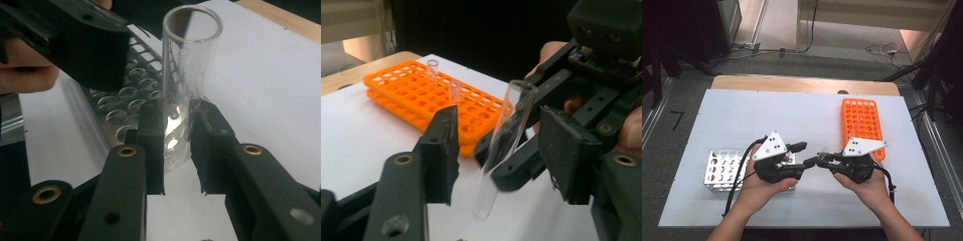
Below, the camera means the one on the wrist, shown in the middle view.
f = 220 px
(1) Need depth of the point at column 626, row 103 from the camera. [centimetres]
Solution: Roughly 12.5cm
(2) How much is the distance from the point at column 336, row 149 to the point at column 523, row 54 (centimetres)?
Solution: Roughly 94.6cm
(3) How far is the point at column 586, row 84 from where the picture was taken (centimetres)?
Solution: Roughly 15.9cm
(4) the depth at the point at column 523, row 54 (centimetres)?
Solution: Roughly 107.2cm
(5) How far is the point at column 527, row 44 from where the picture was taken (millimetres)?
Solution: Roughly 1043mm
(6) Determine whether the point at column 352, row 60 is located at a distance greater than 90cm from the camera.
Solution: Yep
